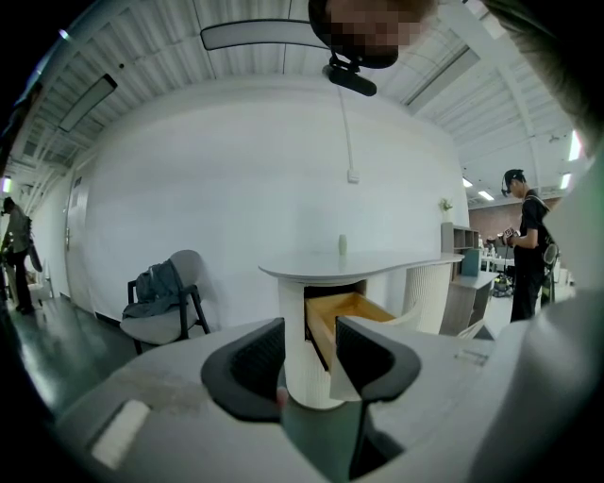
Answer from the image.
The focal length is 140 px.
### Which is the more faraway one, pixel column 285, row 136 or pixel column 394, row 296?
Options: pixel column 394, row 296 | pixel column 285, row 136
pixel column 394, row 296

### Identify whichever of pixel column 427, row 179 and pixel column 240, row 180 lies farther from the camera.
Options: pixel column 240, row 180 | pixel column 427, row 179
pixel column 427, row 179

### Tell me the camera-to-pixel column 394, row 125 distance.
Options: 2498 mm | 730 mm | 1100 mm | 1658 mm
1100 mm

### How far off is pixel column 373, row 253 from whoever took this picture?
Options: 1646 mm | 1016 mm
1016 mm

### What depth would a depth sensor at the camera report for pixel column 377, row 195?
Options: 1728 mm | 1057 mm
1057 mm

